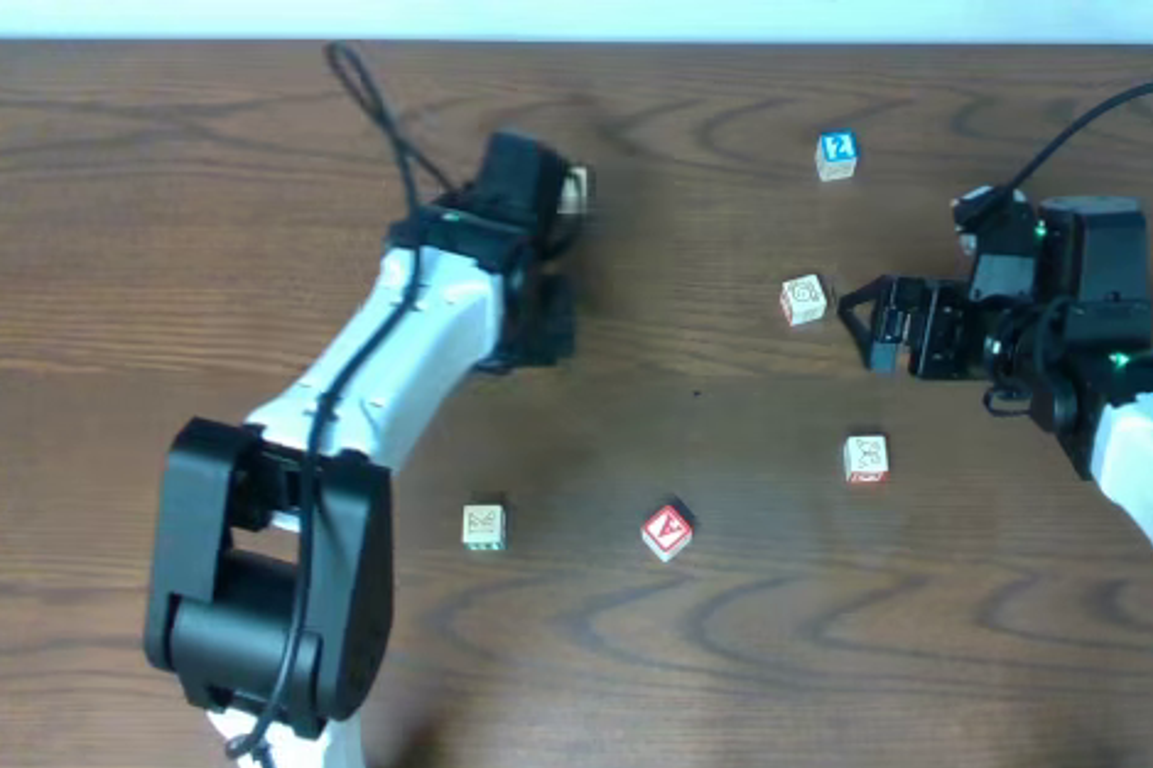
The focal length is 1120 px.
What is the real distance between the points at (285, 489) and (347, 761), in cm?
19.3
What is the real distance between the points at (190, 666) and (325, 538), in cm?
9.4
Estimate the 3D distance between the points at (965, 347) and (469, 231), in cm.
33.3
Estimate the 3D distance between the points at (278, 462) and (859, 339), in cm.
43.4
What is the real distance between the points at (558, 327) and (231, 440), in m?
0.369
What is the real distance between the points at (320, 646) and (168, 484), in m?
0.095
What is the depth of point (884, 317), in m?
0.754
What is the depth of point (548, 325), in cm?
83.0
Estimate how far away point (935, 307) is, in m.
0.741
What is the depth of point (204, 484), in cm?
47.8
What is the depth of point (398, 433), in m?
0.557
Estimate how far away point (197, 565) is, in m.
0.487
